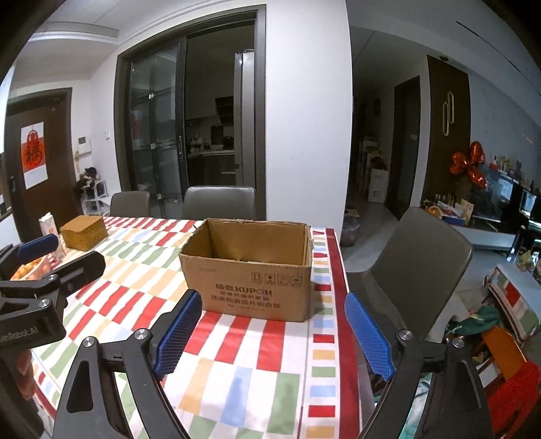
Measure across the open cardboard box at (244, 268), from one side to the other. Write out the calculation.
Real size ≈ 20.4 cm
Edges: (243, 316), (247, 220)
Size in the image = √((247 - 243)² + (316 - 220)²) = 96 px
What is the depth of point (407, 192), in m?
2.465
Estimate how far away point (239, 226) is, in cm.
45.8
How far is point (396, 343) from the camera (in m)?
0.070
